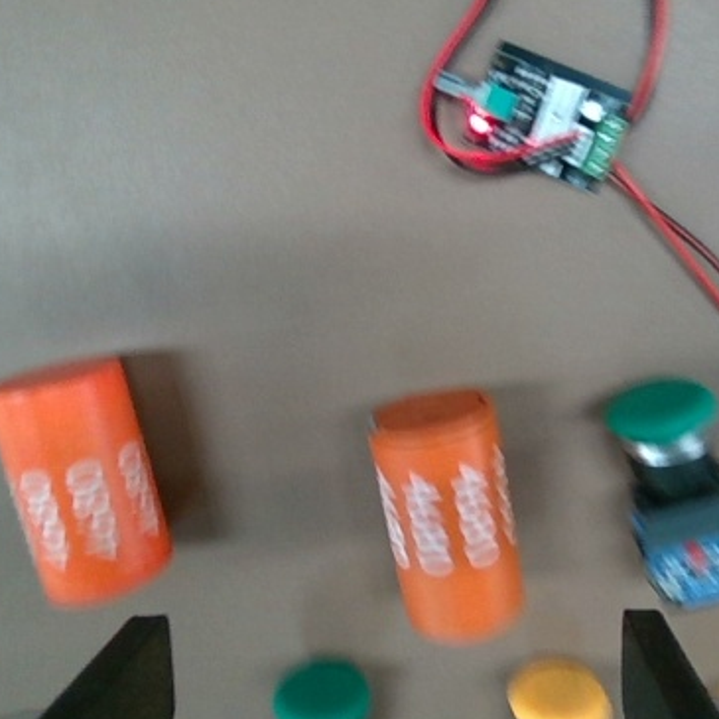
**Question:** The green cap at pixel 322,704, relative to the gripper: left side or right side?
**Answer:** That's left.

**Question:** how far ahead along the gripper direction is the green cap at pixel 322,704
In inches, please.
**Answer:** Roughly 5.1 inches.

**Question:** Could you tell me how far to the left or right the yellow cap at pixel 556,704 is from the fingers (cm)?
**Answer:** My estimate is 5.2 centimeters to the right.

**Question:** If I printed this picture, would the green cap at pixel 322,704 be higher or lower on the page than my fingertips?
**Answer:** The green cap at pixel 322,704 is lower in the picture.

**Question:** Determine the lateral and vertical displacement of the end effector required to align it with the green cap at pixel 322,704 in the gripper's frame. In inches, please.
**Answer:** Go 1.6 inches to the left and 3.7 inches down.

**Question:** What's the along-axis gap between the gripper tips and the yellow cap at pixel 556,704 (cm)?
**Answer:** Something like 12.6 centimeters.

